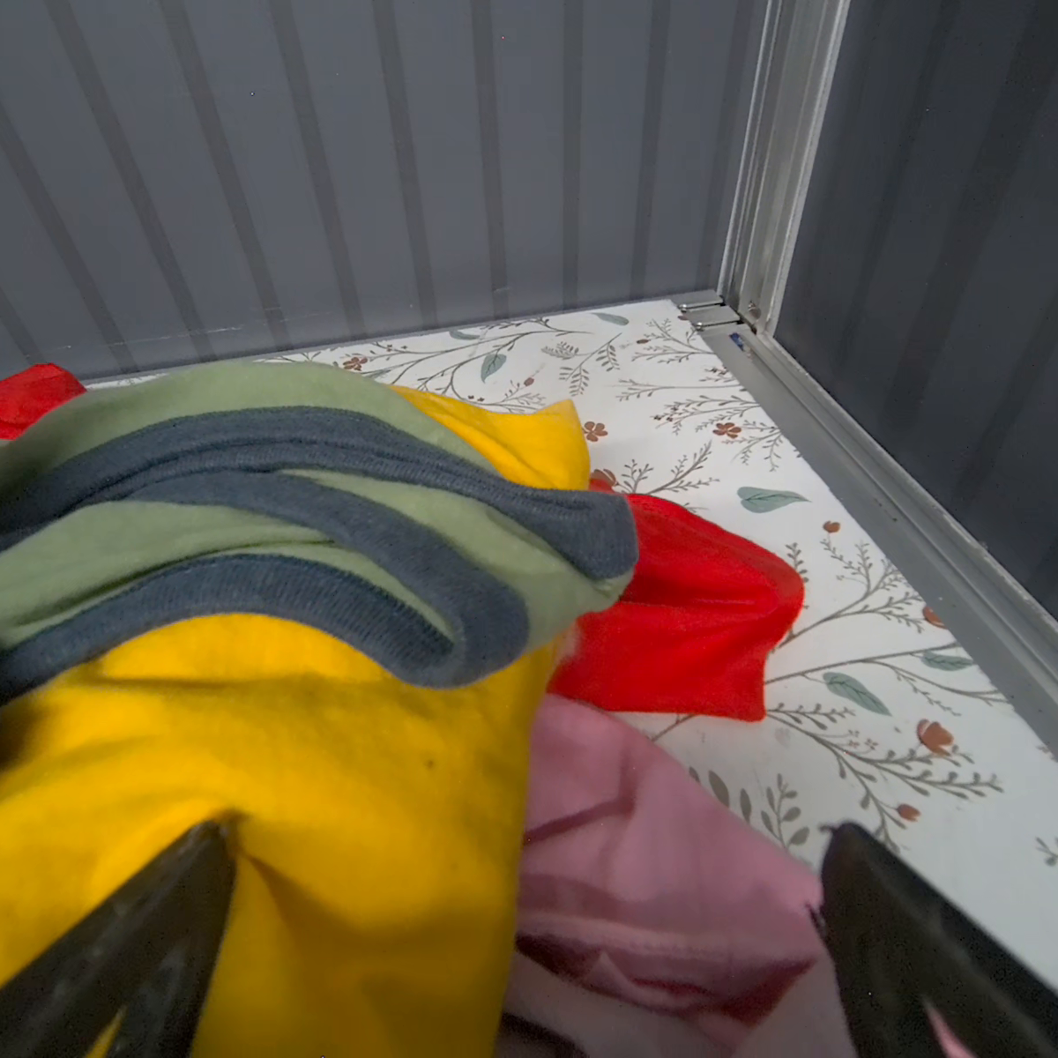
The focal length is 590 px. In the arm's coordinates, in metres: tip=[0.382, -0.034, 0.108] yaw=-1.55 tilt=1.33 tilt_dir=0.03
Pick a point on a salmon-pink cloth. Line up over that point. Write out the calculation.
Salmon-pink cloth: at (661, 897)
Where the gripper would land: (522, 865)
Gap right in the picture ≈ 0.033 m
Gap up in the picture ≈ 0.016 m (measured in the arm's xy plane; from this camera angle, the point appears below the landing spot)
Picture right, in the arm's axes = (cos(yaw), sin(yaw)) = (cos(-1.55), sin(-1.55)) = (0.021, -1.000)
Picture up, in the arm's axes = (-sin(yaw), cos(yaw)) = (1.000, 0.021)
Move = gap right × picture right + gap up × picture up = 0.033 × (0.021, -1.000) + 0.016 × (1.000, 0.021) = (0.017, -0.033) m
Target = tip + move = (0.382, -0.034) + (0.017, -0.033) = (0.399, -0.067) m
Length of the move = √(0.017² + (-0.033)²) = 0.037 m
Lined up before the move (within 0.02 m)? 0.037 ≥ 0.02, so no
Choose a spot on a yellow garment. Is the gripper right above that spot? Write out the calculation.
Yellow garment: at (361, 777)
Where the gripper would land: (522, 865)
Gap right in the picture ≈ -0.024 m
Gap up in the picture ≈ 0.006 m
Picture right, in the arm's axes = (cos(yaw), sin(yaw)) = (cos(-1.55), sin(-1.55)) = (0.021, -1.000)
Picture up, in the arm's axes = (-sin(yaw), cos(yaw)) = (1.000, 0.021)
Move = gap right × picture right + gap up × picture up = -0.024 × (0.021, -1.000) + 0.006 × (1.000, 0.021) = (0.005, 0.024) m
Target = tip + move = (0.382, -0.034) + (0.005, 0.024) = (0.387, -0.010) m
Length of the move = √(0.005² + 0.024²) = 0.025 m
Lined up (within 0.02 m)? 0.025 ≥ 0.02, so no
